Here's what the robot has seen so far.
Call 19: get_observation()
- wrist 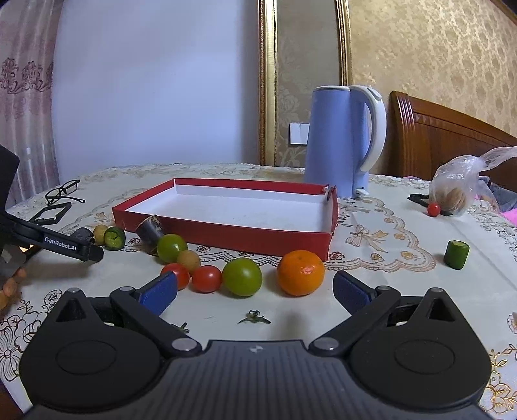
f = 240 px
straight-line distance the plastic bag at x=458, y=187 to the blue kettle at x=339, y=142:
10.3 inches.
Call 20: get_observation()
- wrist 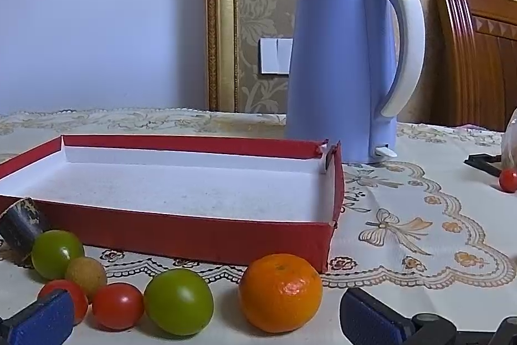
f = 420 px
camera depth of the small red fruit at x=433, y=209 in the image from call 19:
14.6 inches.
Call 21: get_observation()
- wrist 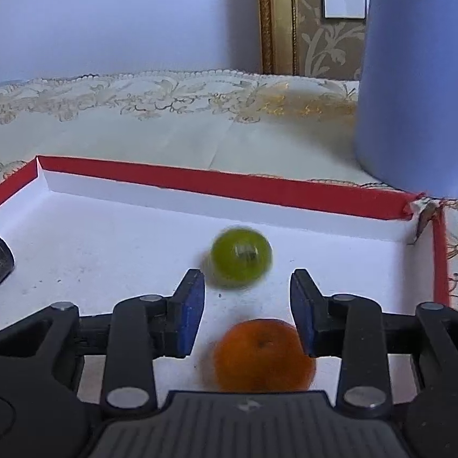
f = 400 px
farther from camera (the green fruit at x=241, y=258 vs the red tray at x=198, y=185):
The red tray.
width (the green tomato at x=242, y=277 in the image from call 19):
1.4 inches.
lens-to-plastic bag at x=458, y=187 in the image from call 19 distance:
13.4 inches.
